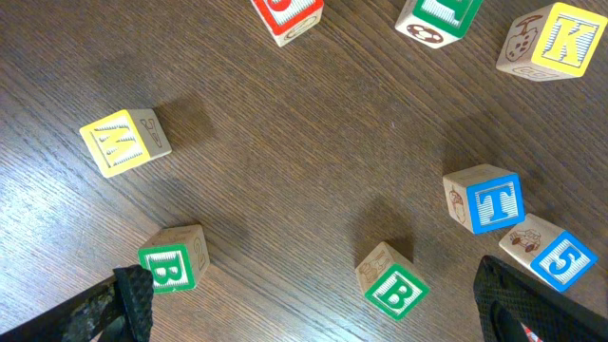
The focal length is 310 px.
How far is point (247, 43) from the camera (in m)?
0.187
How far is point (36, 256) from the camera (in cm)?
21.4
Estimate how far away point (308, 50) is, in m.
0.188
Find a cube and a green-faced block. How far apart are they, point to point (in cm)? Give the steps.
Cube: at (125, 139), depth ≈ 16.8 cm
Green-faced block: at (395, 290), depth ≈ 18.6 cm
Offset in the image plane ≈ 17.7 cm
Depth offset = 18.6 - 16.8 = 1.8 cm
Total distance = √(offset in the image plane² + depth offset²) = √(17.7² + 1.8²) = 17.8 cm
